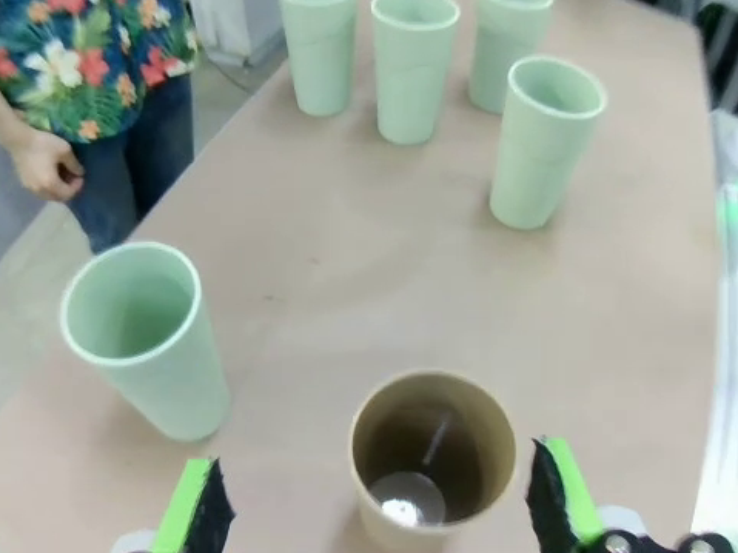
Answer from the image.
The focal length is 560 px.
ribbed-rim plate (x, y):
ribbed-rim plate not found
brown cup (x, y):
column 430, row 442
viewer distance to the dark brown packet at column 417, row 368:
not found
